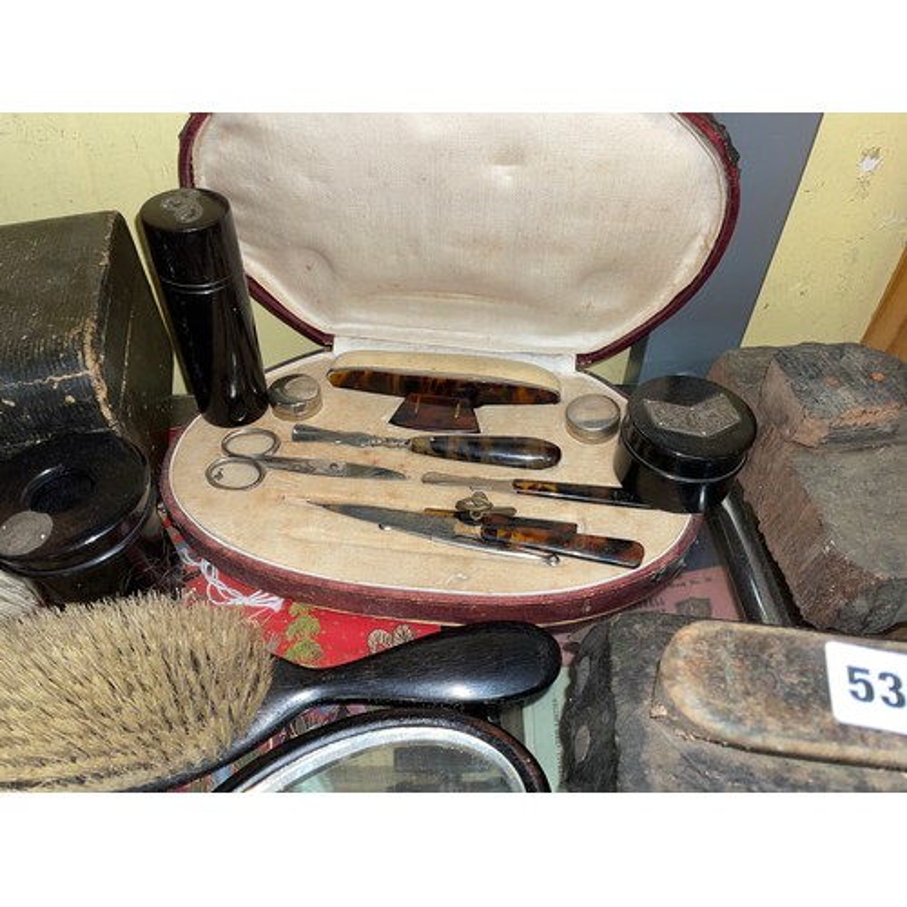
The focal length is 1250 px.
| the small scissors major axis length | 8.8 cm |
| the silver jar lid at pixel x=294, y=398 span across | 2.4 cm |
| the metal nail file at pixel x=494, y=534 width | 1.2 cm |
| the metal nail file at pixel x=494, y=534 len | 14.2 cm |
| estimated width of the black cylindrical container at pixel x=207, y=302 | 3.5 cm |
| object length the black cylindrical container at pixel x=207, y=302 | 10.3 cm |
